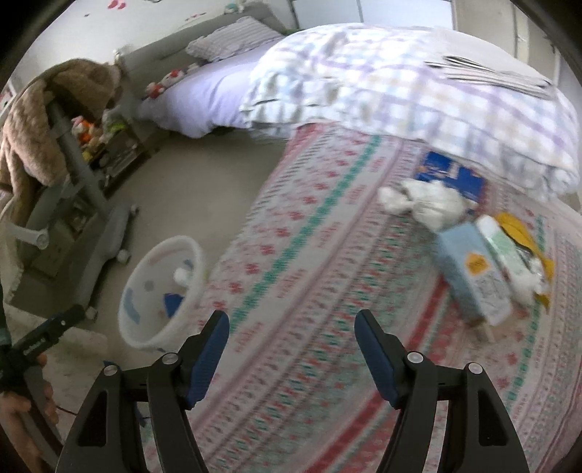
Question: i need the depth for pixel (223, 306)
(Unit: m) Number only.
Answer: 0.231

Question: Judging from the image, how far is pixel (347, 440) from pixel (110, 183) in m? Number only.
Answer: 1.747

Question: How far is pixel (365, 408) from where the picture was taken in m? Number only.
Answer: 0.154

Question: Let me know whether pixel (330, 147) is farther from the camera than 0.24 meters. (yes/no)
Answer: Yes.

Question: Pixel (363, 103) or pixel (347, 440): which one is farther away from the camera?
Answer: pixel (363, 103)

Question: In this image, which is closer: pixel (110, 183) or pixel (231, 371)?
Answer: pixel (231, 371)

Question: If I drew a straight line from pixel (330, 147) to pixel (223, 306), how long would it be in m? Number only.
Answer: 0.277

